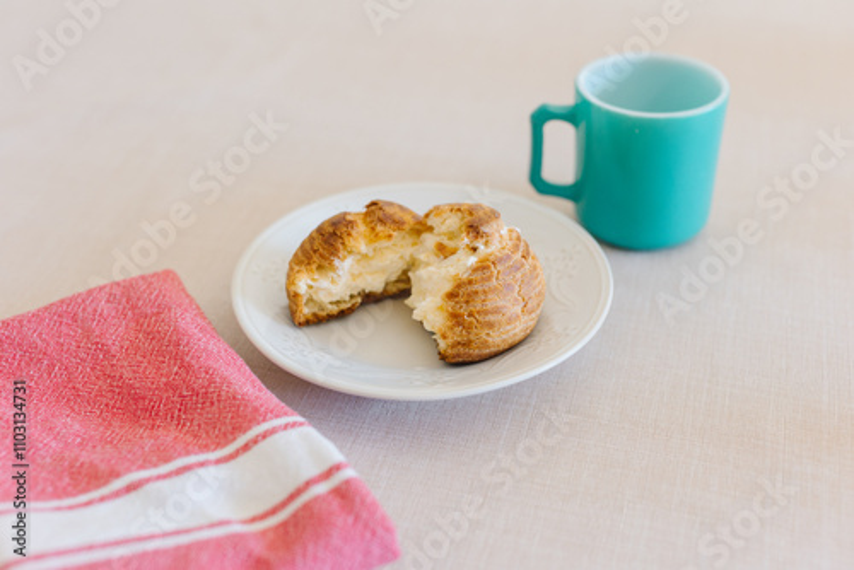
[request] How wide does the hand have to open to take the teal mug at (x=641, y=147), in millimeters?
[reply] 106mm
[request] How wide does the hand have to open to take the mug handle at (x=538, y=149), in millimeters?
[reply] 29mm
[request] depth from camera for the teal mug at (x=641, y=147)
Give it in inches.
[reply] 28.8in
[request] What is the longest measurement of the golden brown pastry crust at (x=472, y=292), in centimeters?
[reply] 12.0cm
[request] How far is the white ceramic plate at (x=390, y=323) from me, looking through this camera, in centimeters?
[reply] 70.4cm
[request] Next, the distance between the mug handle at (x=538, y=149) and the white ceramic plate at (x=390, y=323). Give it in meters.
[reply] 0.148m
